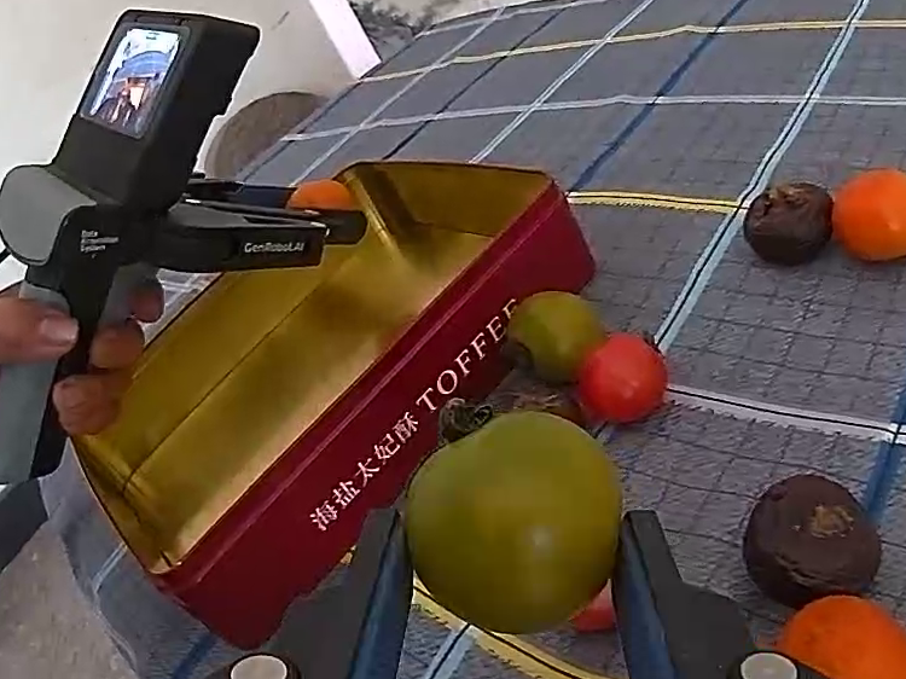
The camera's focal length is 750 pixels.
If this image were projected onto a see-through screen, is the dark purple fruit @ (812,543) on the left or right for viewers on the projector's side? Right.
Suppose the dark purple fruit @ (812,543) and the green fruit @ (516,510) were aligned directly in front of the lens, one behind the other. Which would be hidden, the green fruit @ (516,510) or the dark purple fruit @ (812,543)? The dark purple fruit.
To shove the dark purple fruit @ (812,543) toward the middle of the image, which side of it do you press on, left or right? Right.
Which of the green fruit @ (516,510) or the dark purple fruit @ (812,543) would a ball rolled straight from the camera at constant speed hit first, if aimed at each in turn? The green fruit.
